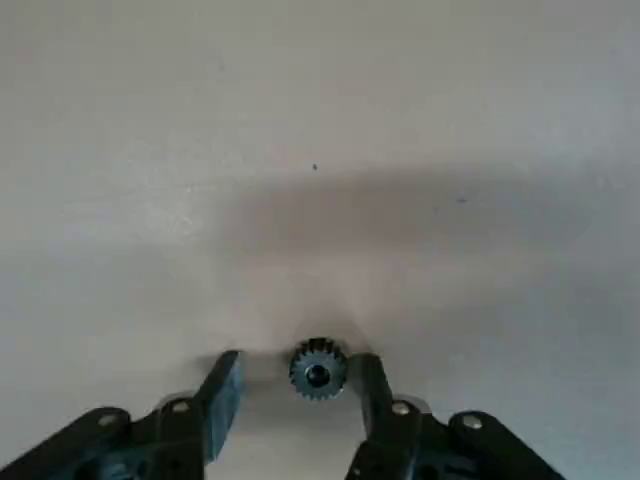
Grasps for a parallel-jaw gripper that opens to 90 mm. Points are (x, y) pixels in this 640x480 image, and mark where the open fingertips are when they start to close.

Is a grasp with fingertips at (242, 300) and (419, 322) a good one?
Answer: No

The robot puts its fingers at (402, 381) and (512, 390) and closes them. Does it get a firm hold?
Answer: No

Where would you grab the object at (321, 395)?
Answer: [[264, 362], [375, 369]]

